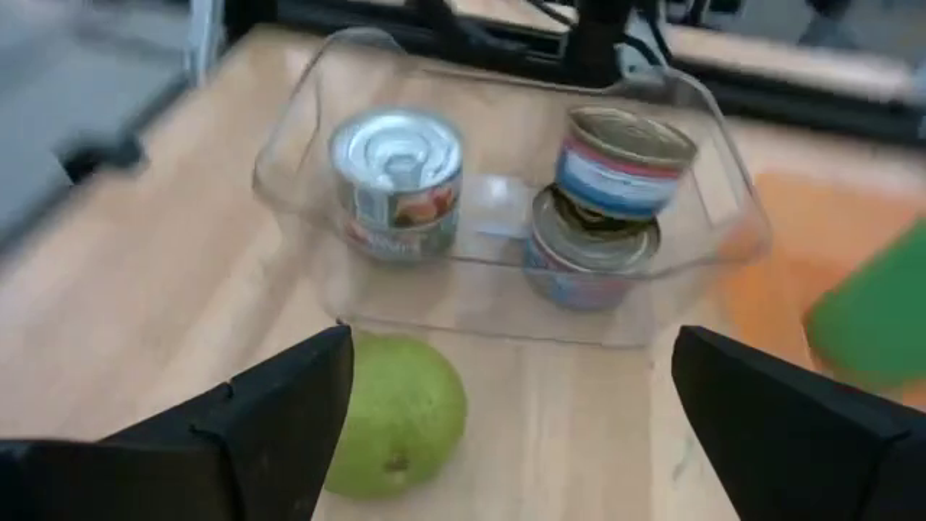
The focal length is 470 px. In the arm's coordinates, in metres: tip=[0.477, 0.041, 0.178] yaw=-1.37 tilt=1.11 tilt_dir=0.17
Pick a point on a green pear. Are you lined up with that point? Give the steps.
Green pear: pixel (394, 430)
Going straight down, the gripper lands: below the image
Offset right in the image ≈ -0.034 m
Offset up in the image ≈ 0.019 m
Image right, in the arm's axes = (cos(yaw), sin(yaw)) = (cos(-1.37), sin(-1.37)) = (0.199, -0.980)
Image up, in the arm's axes = (-sin(yaw), cos(yaw)) = (0.980, 0.199)
Move = offset right · image right + offset up · image up = -0.034 · (0.199, -0.980) + 0.019 · (0.980, 0.199) = (0.012, 0.037) m
New position = tip + move = (0.477, 0.041) + (0.012, 0.037) = (0.489, 0.078) m
Length of the move = √(0.012² + 0.037²) = 0.039 m
Lined up (within 0.02 m)? 0.039 ≥ 0.02, so no
